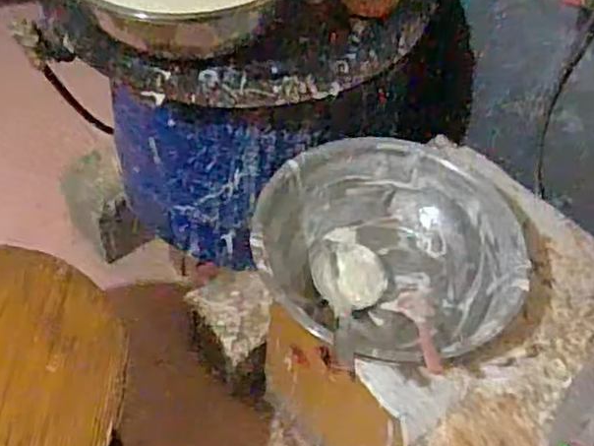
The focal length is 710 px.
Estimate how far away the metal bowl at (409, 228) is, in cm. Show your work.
Opposite edges: (251, 250), (528, 250)
Physical size ≈ 40.2 cm
Apparent size = 528 - 251 = 277 px
Depth = focal length · physical size / apparent size = 710 · 40.2 / 277 = 103.0 cm
